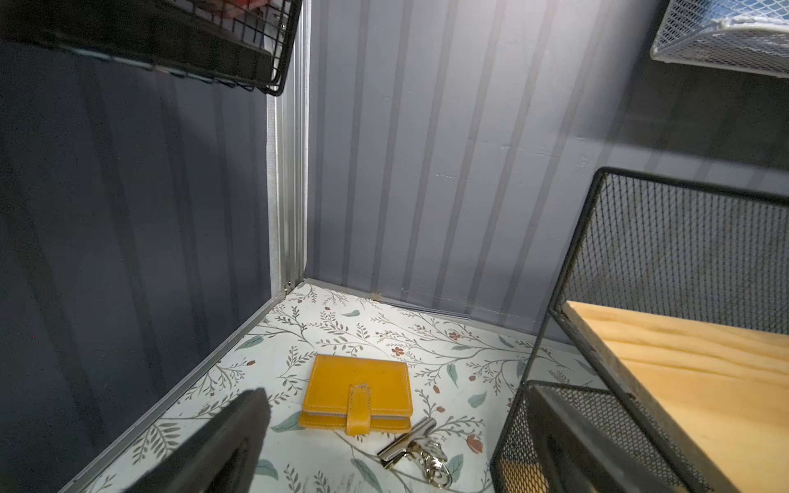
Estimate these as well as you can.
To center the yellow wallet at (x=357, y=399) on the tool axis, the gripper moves 3.5 cm left and 15.7 cm down.
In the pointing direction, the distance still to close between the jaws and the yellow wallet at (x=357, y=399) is 11.4 cm.
